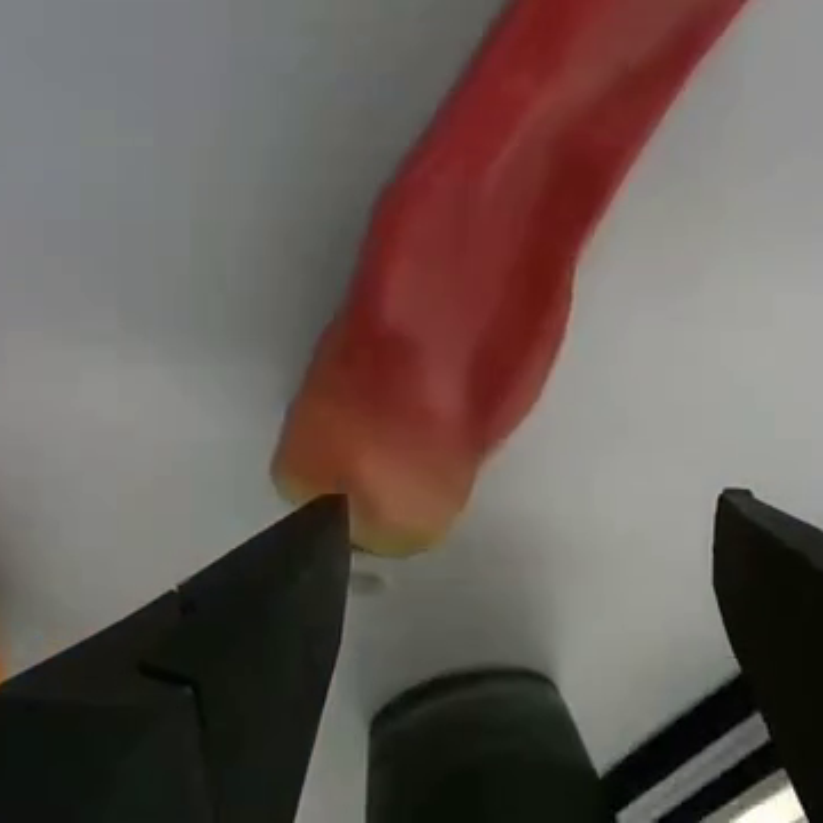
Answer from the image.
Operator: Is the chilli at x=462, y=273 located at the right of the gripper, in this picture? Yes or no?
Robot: No.
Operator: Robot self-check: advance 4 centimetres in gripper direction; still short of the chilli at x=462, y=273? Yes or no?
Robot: No.
